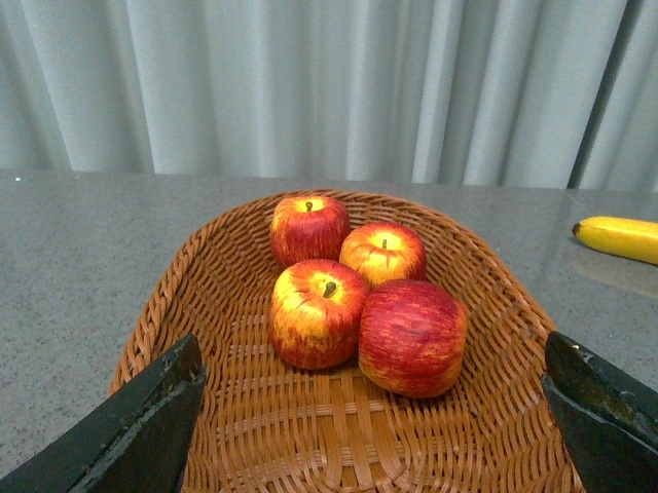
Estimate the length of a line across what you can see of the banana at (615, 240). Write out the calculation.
True size ≈ 3.9 cm
Edges: (613, 253), (620, 218)
Size in pixels = √((620 − 613)² + (253 − 218)²) = 36 px
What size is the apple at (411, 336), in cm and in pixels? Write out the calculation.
True size ≈ 6.7 cm
Edges: (403, 394), (420, 282)
Size in pixels = √((420 − 403)² + (394 − 282)²) = 113 px
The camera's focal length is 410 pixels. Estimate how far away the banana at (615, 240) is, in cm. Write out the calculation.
Distance = focal length × true size / size in pixels = 410 × 3.9 / 36 = 44.4 cm
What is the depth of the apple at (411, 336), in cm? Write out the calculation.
Distance = focal length × true size / size in pixels = 410 × 6.7 / 113 = 24.3 cm
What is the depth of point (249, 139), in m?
0.63
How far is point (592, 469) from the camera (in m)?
0.08
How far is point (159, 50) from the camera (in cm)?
54.9
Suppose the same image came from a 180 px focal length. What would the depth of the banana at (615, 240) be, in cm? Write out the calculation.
Distance = focal length × true size / size in pixels = 180 × 3.9 / 36 = 19.5 cm
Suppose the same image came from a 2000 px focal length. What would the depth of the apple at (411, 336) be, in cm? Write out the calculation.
Distance = focal length × true size / size in pixels = 2000 × 6.7 / 113 = 118.6 cm
